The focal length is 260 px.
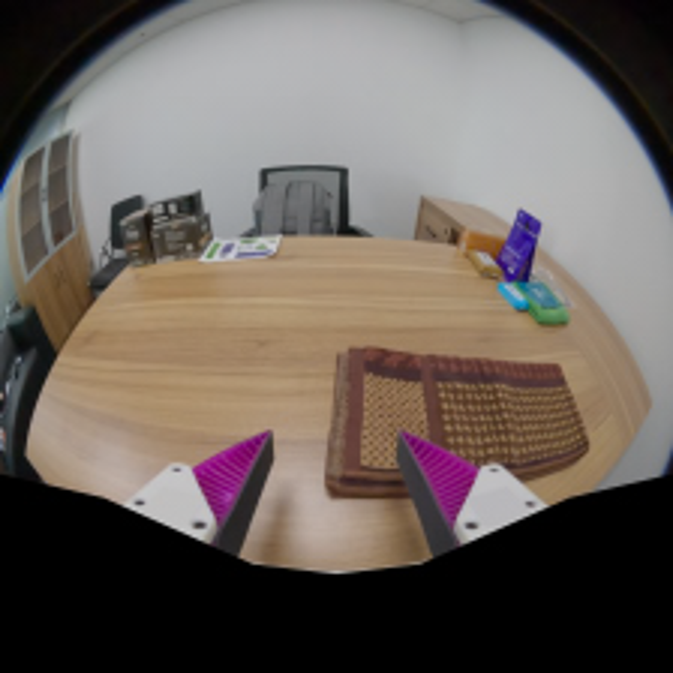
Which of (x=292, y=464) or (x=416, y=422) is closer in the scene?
(x=292, y=464)

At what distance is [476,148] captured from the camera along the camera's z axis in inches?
47.55

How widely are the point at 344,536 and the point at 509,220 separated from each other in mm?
1566

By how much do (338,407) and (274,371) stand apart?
0.100m

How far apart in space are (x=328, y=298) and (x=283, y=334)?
0.376 feet

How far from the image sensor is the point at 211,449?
0.797 ft

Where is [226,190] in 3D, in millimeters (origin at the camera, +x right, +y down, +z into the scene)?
(-714, -939, 1408)

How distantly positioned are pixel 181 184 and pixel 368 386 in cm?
182.5

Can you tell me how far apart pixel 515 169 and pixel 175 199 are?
1.538 m

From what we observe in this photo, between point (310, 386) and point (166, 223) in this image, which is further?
point (166, 223)

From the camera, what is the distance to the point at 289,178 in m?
1.028

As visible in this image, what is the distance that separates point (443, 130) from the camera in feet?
3.962

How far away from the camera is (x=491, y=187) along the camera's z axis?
119.4cm

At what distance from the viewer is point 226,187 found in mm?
1395

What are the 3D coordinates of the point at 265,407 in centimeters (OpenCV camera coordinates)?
(-8.2, 8.3, 29.1)

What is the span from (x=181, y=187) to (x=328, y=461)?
6.148 ft

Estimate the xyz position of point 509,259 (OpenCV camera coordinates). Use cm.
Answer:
(45.4, -20.0, 56.3)

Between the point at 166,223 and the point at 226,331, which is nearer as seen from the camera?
the point at 226,331

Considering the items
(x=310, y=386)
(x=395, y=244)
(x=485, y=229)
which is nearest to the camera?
(x=310, y=386)

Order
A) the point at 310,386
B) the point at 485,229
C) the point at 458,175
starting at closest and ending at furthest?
the point at 310,386, the point at 485,229, the point at 458,175

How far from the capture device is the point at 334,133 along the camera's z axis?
1238 millimetres

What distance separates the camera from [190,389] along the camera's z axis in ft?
0.979

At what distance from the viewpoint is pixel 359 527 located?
0.638 ft
